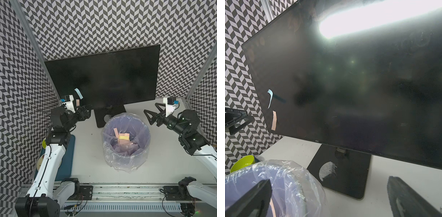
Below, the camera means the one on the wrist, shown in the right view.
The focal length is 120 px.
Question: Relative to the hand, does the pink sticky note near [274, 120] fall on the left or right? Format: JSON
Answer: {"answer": "left"}

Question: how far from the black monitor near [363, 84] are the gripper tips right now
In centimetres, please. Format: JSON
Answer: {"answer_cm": 20.8}

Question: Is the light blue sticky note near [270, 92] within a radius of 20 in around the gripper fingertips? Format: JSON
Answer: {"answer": true}

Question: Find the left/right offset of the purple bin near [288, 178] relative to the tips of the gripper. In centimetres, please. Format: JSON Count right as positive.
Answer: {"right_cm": -5.2}

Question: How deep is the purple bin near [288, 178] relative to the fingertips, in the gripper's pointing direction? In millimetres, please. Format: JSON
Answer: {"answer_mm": 71}

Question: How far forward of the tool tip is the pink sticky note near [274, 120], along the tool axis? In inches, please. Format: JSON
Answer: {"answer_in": 14.5}

